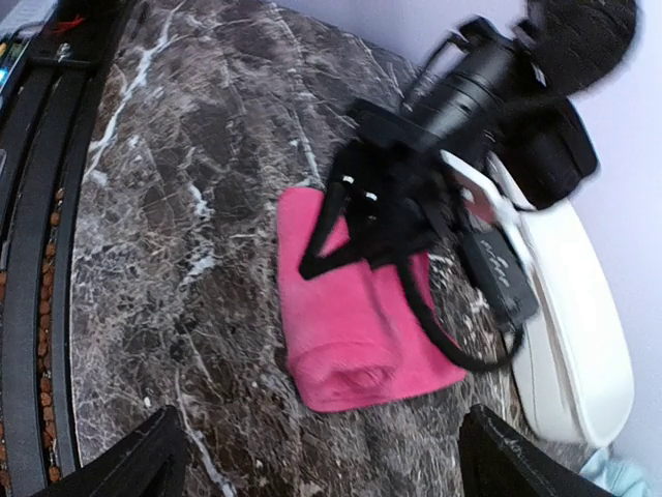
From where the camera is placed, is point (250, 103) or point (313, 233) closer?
point (313, 233)

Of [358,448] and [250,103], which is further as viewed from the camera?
[250,103]

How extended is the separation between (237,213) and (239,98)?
0.422 ft

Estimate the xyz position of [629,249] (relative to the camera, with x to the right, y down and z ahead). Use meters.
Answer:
(0.545, 0.000, 0.464)

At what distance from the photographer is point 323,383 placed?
167mm

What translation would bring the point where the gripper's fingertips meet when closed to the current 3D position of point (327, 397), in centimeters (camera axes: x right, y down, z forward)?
(0.3, 2.7, 8.6)

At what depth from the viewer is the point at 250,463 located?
17.1 centimetres

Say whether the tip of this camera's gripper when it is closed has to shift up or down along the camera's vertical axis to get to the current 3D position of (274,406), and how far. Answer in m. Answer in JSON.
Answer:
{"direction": "down", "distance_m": 0.041}

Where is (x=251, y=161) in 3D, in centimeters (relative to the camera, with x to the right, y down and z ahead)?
(-5.6, -7.1, 27.5)

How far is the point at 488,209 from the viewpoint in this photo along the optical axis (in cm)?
16.8

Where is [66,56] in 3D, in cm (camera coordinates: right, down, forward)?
(-21.4, -16.2, 21.4)

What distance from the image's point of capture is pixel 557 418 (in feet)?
0.86

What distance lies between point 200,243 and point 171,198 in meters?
0.04

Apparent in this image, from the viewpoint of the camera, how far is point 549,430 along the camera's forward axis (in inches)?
10.76

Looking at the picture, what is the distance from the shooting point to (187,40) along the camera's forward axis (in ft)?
1.00

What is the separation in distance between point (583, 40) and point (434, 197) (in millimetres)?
127

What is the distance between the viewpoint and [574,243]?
0.47 m

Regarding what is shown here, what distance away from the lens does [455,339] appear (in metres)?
0.30

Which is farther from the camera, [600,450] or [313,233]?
[600,450]

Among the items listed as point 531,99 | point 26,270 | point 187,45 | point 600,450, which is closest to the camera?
point 26,270

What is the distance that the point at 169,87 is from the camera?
26.5 cm

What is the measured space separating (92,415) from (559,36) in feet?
1.03

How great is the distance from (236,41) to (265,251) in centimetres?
26.2

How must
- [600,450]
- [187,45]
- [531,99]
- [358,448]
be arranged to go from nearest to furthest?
[531,99]
[358,448]
[187,45]
[600,450]

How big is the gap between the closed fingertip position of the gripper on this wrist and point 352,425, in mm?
138

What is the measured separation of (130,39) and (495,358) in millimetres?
485

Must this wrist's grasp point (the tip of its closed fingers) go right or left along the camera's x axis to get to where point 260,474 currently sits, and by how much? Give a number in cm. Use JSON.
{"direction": "left", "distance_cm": 3.5}
